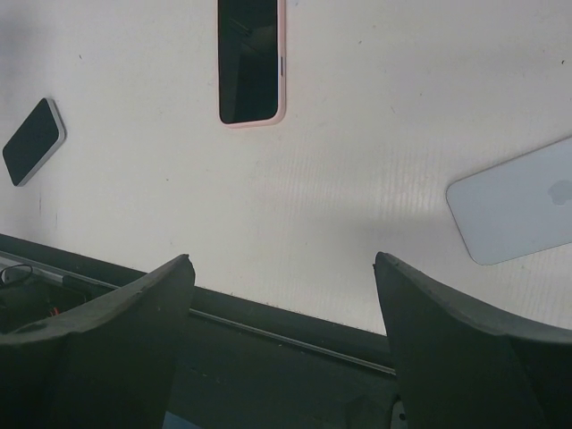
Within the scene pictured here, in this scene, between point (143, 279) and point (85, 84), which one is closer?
point (143, 279)

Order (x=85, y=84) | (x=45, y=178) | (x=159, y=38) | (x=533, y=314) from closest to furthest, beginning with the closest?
(x=533, y=314) → (x=159, y=38) → (x=85, y=84) → (x=45, y=178)

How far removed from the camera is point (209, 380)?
39.6cm

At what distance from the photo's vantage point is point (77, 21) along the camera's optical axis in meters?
0.465

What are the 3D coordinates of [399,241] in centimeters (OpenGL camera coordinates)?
(9.8, -2.0, -30.4)

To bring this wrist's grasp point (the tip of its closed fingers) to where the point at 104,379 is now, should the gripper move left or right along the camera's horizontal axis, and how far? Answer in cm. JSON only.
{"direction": "left", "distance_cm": 3.9}

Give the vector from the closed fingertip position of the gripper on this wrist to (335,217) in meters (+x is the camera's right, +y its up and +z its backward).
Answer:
(0.047, 0.019, -0.178)

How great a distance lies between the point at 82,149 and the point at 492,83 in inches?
19.16

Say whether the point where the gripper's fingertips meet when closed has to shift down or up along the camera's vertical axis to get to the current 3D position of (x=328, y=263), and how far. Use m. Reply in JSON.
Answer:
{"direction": "down", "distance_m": 0.024}

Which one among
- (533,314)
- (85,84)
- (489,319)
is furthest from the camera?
(85,84)

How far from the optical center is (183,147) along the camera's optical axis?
15.71 inches

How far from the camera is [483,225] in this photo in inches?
10.65

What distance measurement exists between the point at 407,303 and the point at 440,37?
261 millimetres

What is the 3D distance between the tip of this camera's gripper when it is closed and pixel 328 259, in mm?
189

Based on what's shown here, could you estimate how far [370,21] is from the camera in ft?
0.997

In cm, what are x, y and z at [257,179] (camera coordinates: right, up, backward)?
(-3.0, 4.1, -36.0)

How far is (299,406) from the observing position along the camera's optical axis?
34.9cm

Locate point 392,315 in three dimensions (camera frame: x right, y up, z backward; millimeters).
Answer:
(38, -35, -125)

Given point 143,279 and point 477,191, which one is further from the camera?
point 477,191

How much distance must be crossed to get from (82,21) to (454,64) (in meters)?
0.468

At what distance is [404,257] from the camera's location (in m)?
0.303

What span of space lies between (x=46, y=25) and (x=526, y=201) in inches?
24.89

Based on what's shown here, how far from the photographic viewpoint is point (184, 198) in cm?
40.2

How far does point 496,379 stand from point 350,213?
0.854ft

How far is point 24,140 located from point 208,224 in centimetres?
35.8

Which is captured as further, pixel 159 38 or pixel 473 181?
pixel 159 38

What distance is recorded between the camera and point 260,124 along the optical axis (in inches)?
13.78
